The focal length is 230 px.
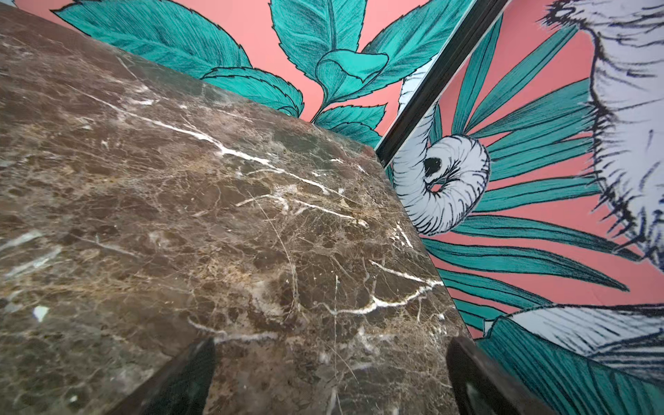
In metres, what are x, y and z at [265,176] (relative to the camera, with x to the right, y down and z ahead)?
(-0.076, -0.044, 0.277)

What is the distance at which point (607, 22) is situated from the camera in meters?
0.264

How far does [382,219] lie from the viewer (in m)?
0.337

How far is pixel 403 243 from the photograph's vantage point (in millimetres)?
322

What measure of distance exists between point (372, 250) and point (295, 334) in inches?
5.48

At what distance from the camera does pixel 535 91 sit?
1.027 ft

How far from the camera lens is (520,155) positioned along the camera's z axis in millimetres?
316

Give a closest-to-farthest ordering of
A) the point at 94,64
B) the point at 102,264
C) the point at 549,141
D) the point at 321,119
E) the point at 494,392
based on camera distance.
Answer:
the point at 494,392 → the point at 102,264 → the point at 94,64 → the point at 549,141 → the point at 321,119

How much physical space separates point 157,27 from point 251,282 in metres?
0.376

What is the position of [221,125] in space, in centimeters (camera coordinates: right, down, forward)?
(-13.9, -10.9, 29.9)

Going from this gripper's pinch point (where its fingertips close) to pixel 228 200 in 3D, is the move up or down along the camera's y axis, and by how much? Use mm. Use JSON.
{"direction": "up", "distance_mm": 64}

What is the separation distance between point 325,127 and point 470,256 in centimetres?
34.6

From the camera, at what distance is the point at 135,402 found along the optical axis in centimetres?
6.1

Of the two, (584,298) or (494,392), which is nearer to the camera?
(494,392)

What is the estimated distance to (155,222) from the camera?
0.600 ft

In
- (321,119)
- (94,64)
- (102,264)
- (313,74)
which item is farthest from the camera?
(321,119)

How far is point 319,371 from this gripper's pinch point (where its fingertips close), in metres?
0.096

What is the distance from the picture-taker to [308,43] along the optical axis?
0.379 m

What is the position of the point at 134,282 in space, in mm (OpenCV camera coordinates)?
(-128, 40, 152)

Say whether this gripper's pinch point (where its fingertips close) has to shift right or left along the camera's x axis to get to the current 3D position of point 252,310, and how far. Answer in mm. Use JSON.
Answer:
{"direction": "left", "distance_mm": 57}

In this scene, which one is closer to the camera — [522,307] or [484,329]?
[522,307]

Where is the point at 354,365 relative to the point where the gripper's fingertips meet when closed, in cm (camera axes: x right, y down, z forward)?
(2.1, 6.1, 9.2)

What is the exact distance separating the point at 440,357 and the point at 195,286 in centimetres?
23.2

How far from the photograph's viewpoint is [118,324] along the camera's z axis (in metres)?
0.136

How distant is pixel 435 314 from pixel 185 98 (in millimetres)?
394

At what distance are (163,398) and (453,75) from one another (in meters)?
0.540

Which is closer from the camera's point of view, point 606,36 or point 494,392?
point 494,392
